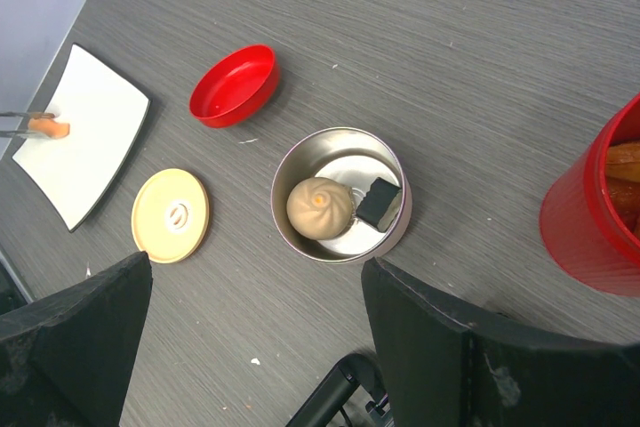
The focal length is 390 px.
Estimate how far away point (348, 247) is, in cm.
36.8
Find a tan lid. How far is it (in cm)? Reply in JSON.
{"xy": [170, 216], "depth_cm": 46.8}
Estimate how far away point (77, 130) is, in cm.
57.2
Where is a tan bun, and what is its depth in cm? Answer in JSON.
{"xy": [320, 207], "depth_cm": 34.1}
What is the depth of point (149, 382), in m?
0.458
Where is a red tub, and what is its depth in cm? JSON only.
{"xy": [588, 231], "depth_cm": 20.0}
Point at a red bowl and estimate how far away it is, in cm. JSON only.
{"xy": [234, 86], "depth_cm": 45.7}
